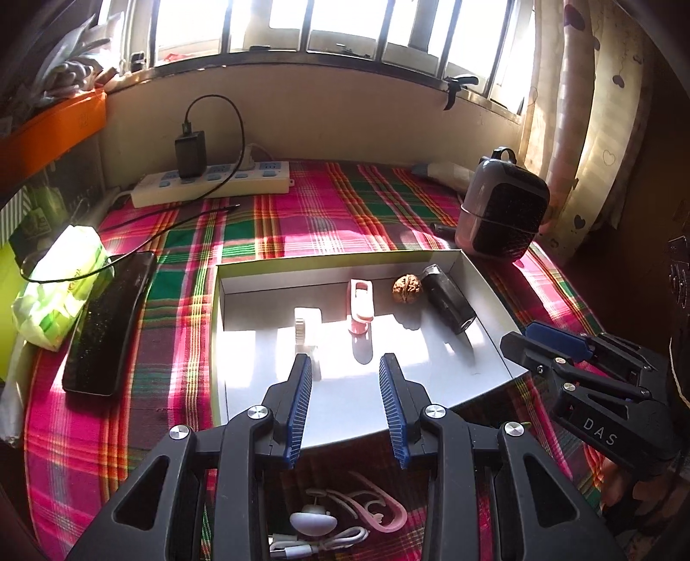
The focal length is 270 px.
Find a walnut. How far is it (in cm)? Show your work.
Position in the image: (406, 289)
Endpoints: (401, 276), (411, 302)
Size in pixels = √((411 - 401)² + (302 - 276)²) = 28 px
Real size ≈ 2.5 cm
Depth = focal length × real size / size in pixels = 270 × 2.5 / 28 = 24.1 cm
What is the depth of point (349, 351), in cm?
20.2
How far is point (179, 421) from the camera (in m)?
0.141
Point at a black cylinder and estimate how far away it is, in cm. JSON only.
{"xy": [449, 304], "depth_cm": 22.3}
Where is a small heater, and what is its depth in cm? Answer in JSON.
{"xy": [503, 207], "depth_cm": 25.8}
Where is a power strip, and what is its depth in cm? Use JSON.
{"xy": [211, 184], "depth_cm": 31.9}
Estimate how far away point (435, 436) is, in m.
0.071
